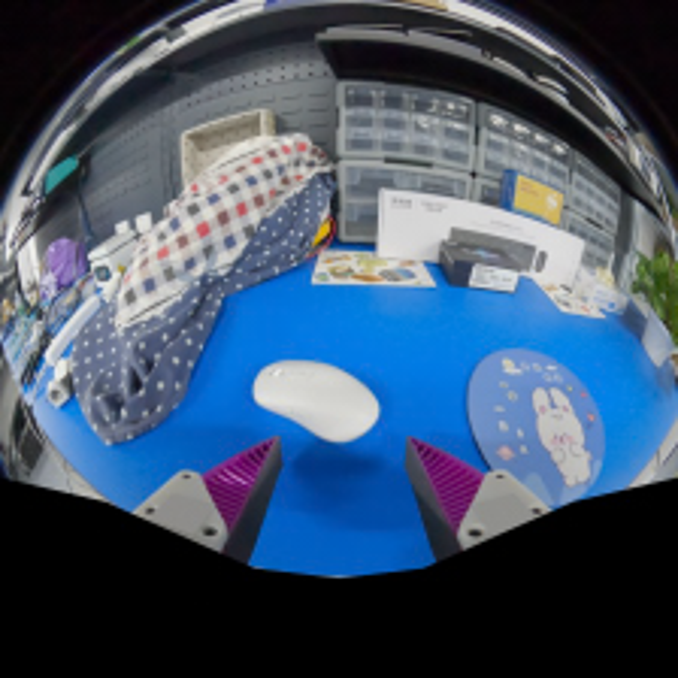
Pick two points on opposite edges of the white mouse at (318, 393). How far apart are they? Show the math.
Physical size ≈ 6.1 cm
Endpoints: (302, 424), (334, 366)
Size in pixels = √((334 - 302)² + (424 - 366)²) = 66 px
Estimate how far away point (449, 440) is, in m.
0.212
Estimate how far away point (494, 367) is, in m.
0.274
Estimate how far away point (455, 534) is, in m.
0.061
